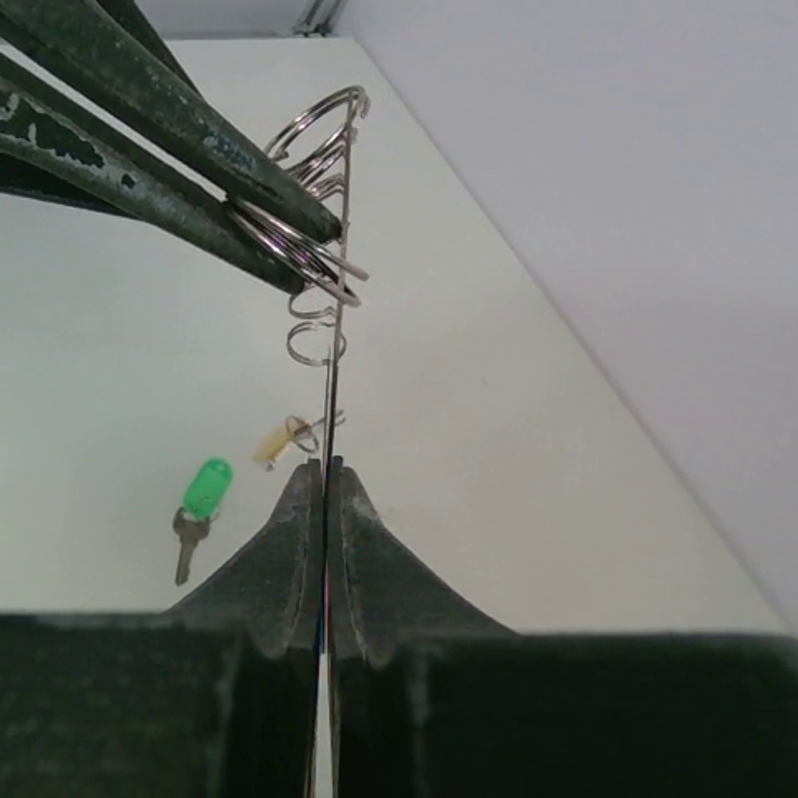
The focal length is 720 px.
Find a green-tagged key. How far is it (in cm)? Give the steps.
Position in the image: (210, 482)
Endpoints: (192, 518), (221, 460)
Span in the image = sqrt((221 - 192)^2 + (518 - 460)^2) = 65 px
Real span ≈ 4.7 cm
Distance = focal length * real span / span in the image = 720 * 4.7 / 65 = 52.1 cm
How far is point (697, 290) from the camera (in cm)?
70.2
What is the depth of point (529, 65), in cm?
74.1
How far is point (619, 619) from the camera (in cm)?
63.4
